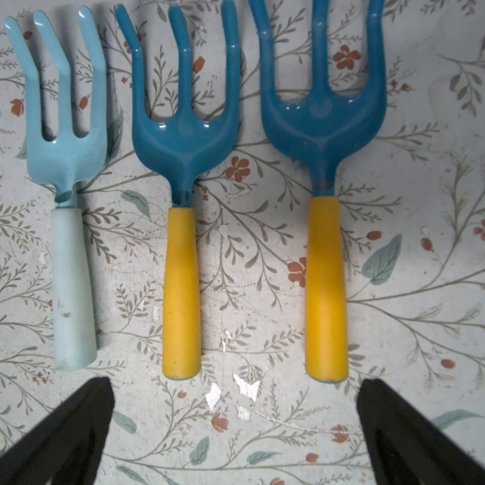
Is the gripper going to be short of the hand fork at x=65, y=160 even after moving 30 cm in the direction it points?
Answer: No.
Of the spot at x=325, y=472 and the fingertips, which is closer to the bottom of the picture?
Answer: The spot at x=325, y=472 is closer to the bottom edge than the fingertips.
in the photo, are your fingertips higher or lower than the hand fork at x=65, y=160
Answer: In the photo, the fingertips appear lower than the hand fork at x=65, y=160.
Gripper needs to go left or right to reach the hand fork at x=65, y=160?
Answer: It's left for the hand fork at x=65, y=160.
